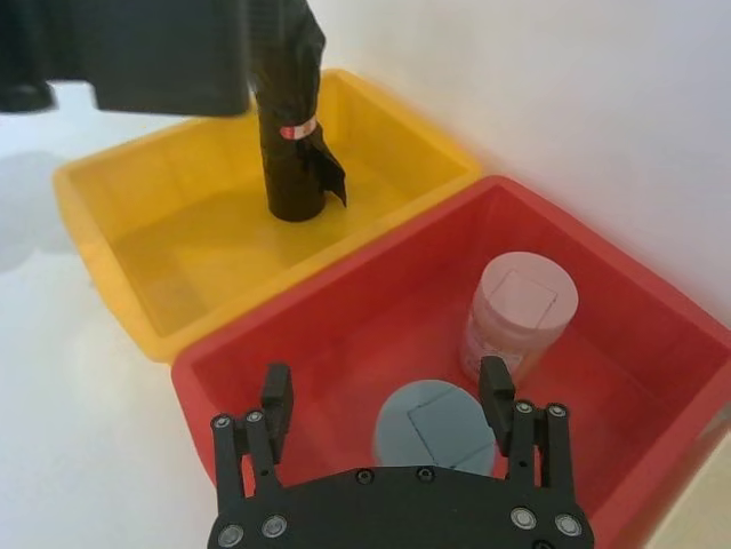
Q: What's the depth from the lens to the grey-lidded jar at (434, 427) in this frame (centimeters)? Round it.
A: 18
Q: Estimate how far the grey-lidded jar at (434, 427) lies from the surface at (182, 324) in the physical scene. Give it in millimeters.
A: 203
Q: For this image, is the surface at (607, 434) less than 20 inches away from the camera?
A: yes
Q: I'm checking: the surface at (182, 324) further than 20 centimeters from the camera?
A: yes
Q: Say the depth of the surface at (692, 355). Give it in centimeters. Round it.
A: 24
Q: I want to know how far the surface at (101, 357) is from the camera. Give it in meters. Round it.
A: 0.29
